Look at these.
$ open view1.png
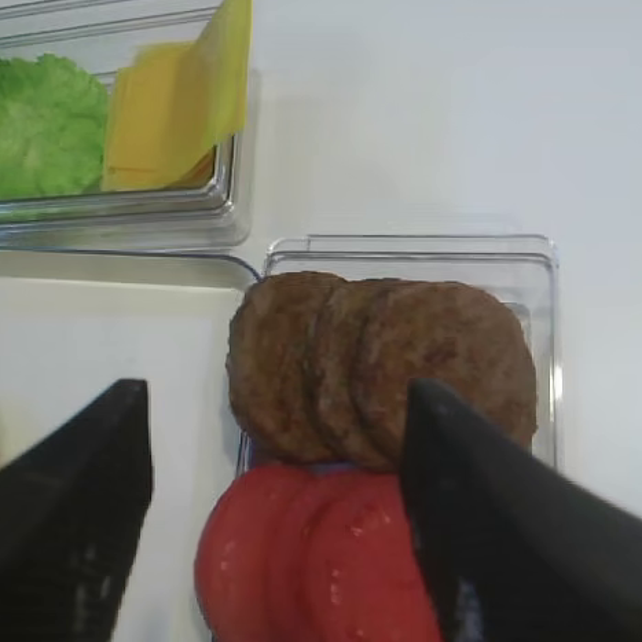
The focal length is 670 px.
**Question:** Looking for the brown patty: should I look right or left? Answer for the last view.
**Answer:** right

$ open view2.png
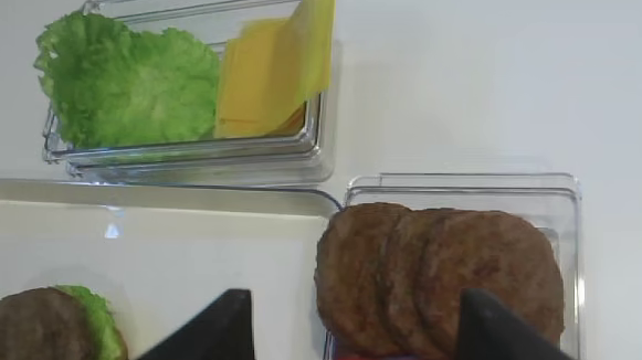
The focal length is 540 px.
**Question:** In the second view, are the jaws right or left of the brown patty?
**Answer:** left

